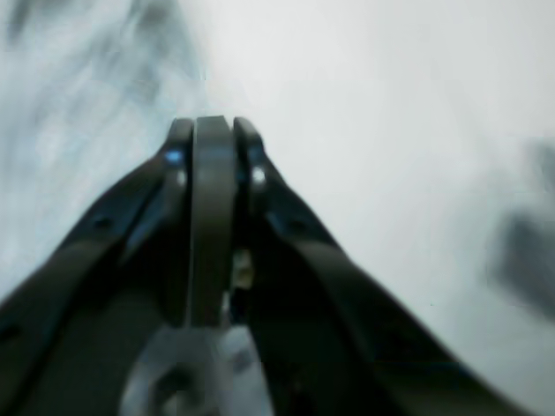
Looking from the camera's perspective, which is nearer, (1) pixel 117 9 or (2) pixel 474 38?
(1) pixel 117 9

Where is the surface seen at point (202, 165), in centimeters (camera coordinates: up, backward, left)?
(0.9, -9.6, 1.5)

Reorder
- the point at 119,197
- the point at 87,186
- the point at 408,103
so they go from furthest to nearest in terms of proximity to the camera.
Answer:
the point at 408,103, the point at 87,186, the point at 119,197

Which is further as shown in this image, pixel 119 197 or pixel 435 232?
pixel 435 232

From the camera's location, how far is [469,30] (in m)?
0.257

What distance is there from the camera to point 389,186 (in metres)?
0.208

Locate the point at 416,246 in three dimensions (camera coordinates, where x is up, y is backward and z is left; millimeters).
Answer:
(-15, -204, -55)

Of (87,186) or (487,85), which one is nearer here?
(87,186)

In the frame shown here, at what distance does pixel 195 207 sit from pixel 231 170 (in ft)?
0.034

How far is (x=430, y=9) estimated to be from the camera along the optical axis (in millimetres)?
252

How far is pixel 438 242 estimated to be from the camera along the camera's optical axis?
209 mm

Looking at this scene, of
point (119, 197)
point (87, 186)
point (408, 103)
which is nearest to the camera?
point (119, 197)

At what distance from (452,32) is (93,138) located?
18.8cm

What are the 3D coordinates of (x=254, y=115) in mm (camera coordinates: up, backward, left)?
(38, -195, 10)

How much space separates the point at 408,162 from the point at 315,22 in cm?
7.7

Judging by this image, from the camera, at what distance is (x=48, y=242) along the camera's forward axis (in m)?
0.148

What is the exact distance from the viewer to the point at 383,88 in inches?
8.81

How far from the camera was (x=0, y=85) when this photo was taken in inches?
6.26

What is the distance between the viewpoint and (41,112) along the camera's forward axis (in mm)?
161

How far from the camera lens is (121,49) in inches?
7.14

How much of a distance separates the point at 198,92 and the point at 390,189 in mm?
89

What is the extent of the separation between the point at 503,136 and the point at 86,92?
192 millimetres

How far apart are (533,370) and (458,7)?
17.7cm
